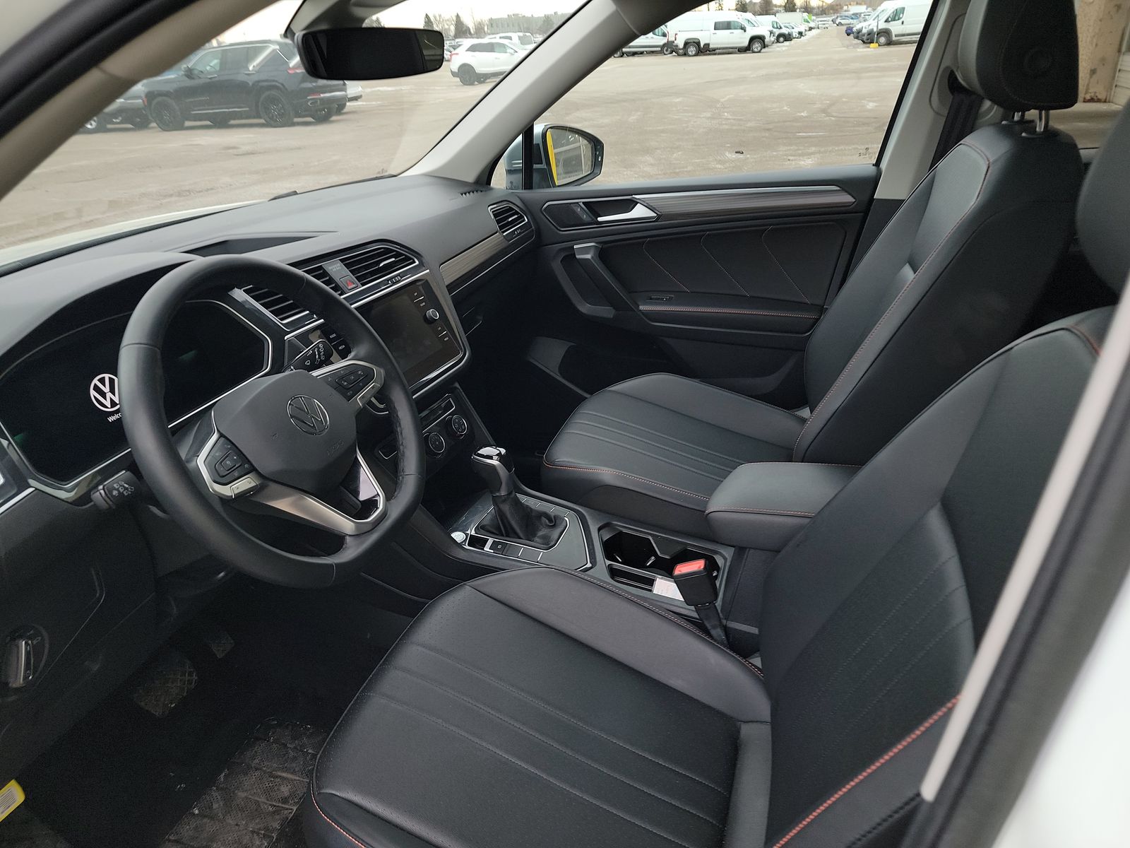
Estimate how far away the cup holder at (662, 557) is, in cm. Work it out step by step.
Edge pixels: (601, 545), (717, 579)
True size ≈ 18.4 cm
Size in the image = √((717 − 601)² + (579 − 545)²) = 121 px
Focal length ≈ 780 px
Depth = focal length × true size ÷ size in the image = 780 × 18.4 ÷ 121 = 118.6 cm
